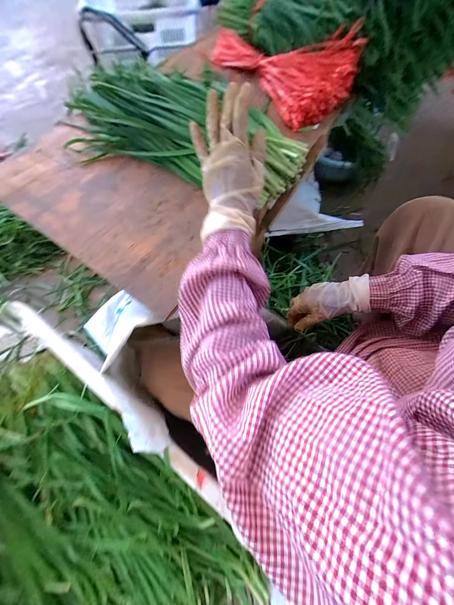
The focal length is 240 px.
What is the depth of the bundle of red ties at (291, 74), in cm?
49.4
